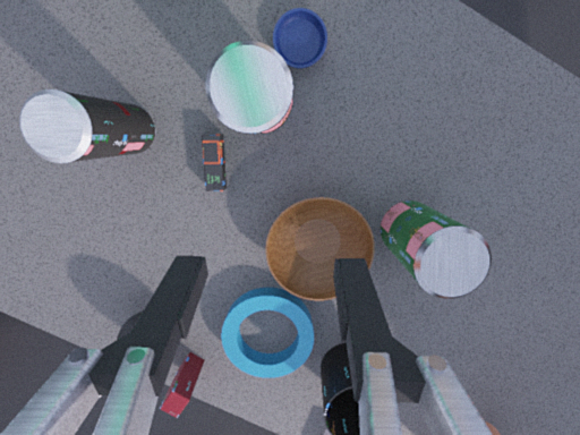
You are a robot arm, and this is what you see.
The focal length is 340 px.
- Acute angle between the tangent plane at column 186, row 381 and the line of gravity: 0 deg
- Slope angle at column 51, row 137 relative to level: 0 deg
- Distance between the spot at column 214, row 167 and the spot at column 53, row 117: 0.15 m
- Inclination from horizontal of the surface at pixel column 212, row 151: 0 deg
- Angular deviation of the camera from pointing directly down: 14 deg
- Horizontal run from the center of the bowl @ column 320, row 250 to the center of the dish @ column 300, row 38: 0.22 m
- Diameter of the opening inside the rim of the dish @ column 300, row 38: 0.05 m
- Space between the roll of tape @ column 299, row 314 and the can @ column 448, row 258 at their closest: 0.12 m
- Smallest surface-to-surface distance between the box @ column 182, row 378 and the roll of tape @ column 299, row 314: 0.04 m
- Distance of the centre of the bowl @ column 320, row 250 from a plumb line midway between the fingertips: 0.08 m
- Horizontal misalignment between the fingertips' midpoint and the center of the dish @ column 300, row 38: 0.14 m
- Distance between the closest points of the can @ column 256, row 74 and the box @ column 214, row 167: 0.02 m
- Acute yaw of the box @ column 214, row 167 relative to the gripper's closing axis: 89 deg
